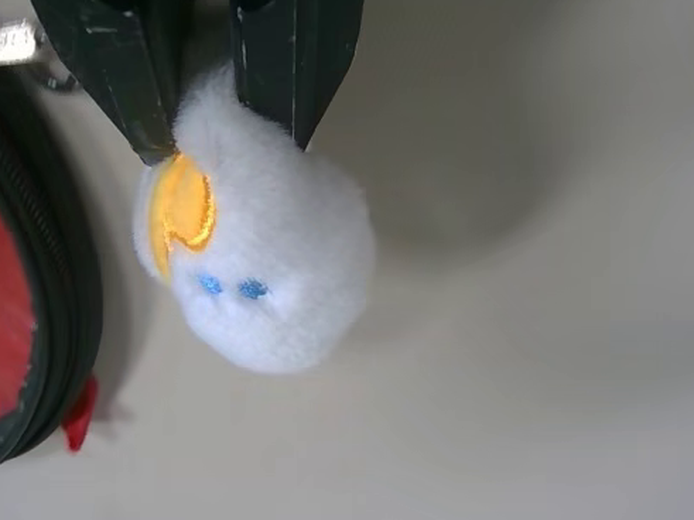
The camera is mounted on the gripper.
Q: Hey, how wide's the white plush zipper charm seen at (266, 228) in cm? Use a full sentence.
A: To fit around the white plush zipper charm seen at (266, 228), the fingers should spread 3.8 centimetres.
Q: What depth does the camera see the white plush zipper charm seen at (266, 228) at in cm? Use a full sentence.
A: The z-distance from the camera to the white plush zipper charm seen at (266, 228) is 7.5 centimetres.
